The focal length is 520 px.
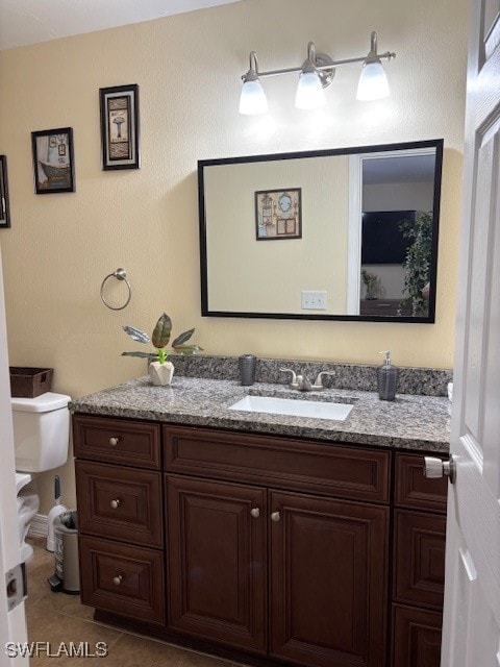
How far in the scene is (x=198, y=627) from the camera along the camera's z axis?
5.90 feet

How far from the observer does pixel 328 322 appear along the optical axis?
211 centimetres

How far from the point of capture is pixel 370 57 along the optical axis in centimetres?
184

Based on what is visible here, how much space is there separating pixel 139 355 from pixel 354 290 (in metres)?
0.91

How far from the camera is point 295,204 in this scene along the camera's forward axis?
2.08 m

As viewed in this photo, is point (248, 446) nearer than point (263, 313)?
Yes

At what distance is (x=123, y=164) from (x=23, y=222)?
65 cm

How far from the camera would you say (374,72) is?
1835 mm

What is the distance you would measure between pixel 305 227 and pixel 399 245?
37 cm

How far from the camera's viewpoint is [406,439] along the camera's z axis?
146 cm

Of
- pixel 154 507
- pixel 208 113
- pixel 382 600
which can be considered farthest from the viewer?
pixel 208 113

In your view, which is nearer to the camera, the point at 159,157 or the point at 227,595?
the point at 227,595

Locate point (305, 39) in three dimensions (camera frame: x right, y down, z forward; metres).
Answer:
(0.21, -1.13, 2.01)

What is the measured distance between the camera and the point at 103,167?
2.39 meters

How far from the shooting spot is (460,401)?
1.06 metres

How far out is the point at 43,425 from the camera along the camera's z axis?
2.42 m

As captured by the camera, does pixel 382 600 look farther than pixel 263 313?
No

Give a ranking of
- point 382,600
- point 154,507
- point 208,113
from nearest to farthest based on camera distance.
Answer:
point 382,600
point 154,507
point 208,113

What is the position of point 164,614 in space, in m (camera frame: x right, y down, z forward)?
(-0.31, 1.00, 1.85)

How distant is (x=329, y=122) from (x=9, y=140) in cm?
160

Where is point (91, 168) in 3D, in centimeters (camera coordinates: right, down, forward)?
(-74, -77, 243)

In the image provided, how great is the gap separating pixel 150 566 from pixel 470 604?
4.04ft

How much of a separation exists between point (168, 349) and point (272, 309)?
0.52 metres
